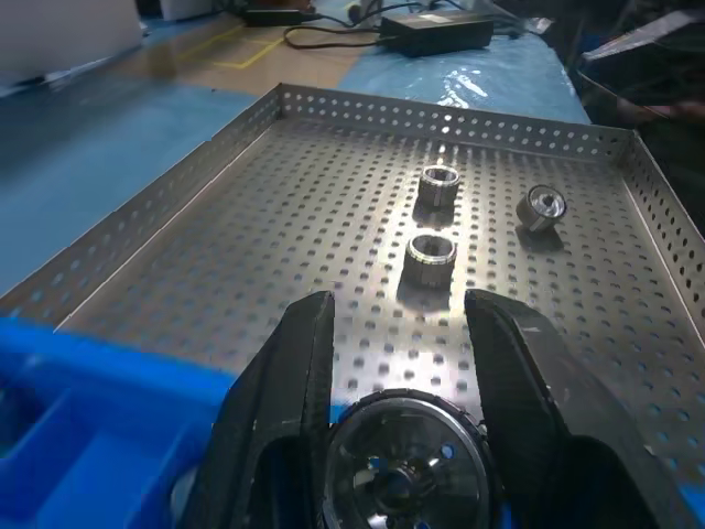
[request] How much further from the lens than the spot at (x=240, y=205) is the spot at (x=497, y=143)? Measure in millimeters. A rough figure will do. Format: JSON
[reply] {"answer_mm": 109}
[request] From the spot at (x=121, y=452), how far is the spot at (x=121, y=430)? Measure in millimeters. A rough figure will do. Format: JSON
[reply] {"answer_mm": 10}
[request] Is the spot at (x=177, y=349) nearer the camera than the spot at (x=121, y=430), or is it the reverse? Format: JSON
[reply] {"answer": "spot at (x=121, y=430)"}
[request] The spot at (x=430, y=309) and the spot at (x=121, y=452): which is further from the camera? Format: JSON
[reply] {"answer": "spot at (x=430, y=309)"}
